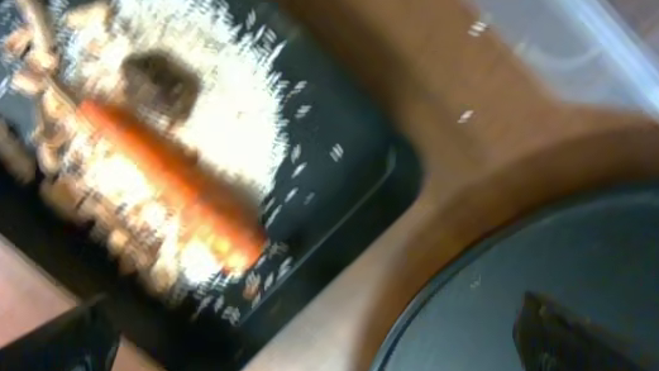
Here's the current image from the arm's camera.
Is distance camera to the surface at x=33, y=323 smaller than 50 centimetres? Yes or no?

yes

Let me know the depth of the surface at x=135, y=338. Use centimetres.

The surface at x=135, y=338 sits about 23.3 centimetres away.

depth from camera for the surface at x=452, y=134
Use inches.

It's roughly 9.6 inches from the lens.

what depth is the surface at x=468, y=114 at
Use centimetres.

Somewhere near 24.1 centimetres.

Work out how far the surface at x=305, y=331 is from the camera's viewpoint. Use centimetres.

About 26.9 centimetres.

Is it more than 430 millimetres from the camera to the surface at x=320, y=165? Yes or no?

no

